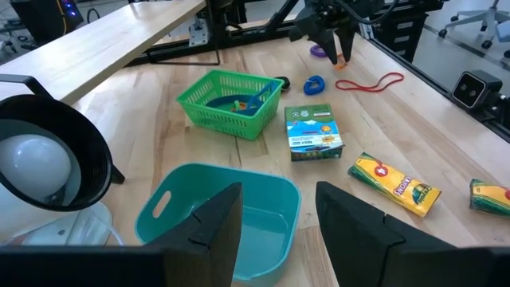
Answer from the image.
### In this image, is the green basket narrower than 26 centimeters? Reply YES or NO.
YES

### which of the green basket and the teal bin located at 195,180 does the camera see from farther away
green basket

### In this picture, how far from the camera is the wooden board located at 73,63 (centimetres)? Leave out the unit.
35.8

